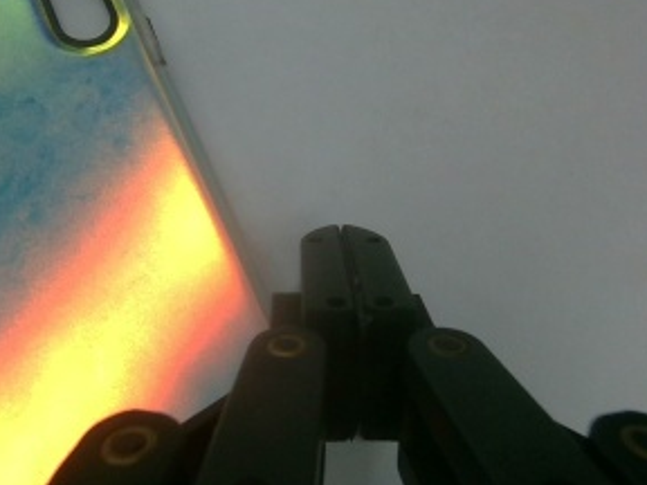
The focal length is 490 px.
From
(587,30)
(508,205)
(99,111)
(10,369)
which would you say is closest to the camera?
(10,369)

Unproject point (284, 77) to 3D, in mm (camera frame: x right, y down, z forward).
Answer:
(-11, -45, 132)

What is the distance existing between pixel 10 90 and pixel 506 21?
0.475ft

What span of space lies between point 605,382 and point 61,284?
13.4 cm

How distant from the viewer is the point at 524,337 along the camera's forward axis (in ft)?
0.42

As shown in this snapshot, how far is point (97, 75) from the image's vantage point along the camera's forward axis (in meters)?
0.12

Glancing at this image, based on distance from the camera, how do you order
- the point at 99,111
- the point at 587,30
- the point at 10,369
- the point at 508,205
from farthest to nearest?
the point at 587,30
the point at 508,205
the point at 99,111
the point at 10,369

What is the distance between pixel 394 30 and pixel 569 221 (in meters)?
0.07

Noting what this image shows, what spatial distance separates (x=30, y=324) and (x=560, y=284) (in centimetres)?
13.0

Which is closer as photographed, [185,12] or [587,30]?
[185,12]

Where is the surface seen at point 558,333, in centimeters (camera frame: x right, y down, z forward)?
(6.0, 2.3, 12.9)

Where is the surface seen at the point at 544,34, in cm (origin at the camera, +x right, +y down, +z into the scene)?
(7.0, -6.6, 15.9)

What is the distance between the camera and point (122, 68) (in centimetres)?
12.2

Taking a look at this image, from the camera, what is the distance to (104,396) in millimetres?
96

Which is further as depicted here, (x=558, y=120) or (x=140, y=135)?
(x=558, y=120)

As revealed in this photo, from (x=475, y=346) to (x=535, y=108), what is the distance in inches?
4.05

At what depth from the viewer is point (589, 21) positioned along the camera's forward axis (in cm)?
16.5

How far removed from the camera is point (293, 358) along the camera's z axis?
0.07 metres

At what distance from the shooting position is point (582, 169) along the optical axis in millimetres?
147

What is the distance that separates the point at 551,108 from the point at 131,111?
0.397 ft

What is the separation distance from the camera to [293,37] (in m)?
0.14

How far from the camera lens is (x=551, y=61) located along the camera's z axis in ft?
0.51
